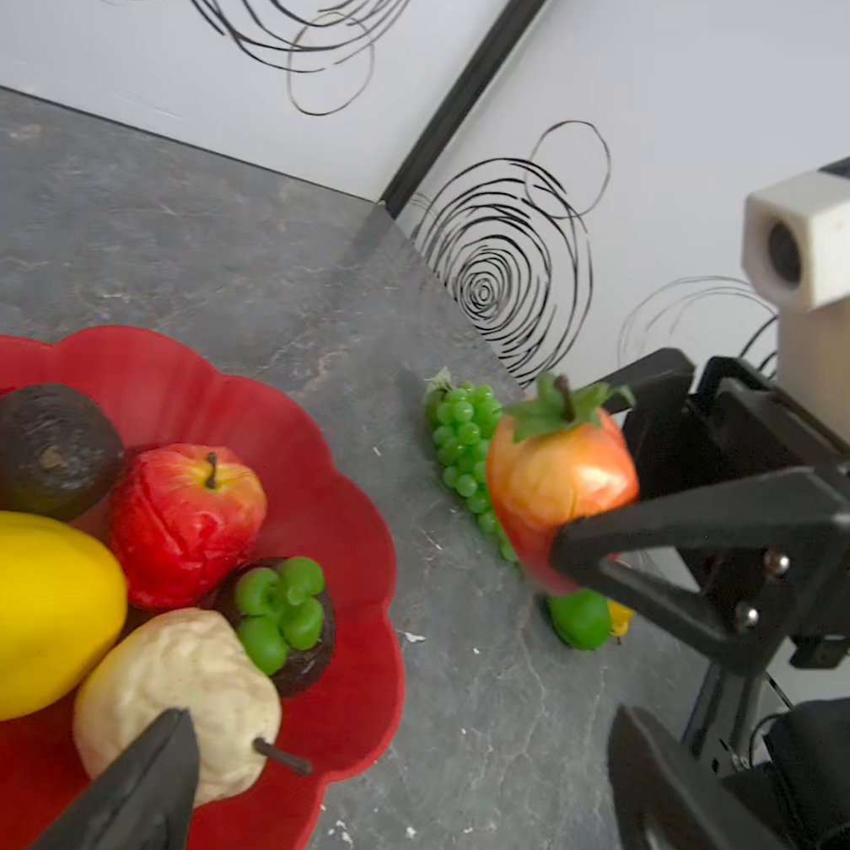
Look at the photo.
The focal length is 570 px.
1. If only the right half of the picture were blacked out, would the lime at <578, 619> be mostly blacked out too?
Yes.
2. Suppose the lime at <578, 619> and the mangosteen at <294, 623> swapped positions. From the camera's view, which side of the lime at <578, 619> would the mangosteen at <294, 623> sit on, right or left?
Right.
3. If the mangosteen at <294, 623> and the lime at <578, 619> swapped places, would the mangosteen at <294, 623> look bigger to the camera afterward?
No.
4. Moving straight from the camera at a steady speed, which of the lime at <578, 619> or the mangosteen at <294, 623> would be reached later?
The lime.
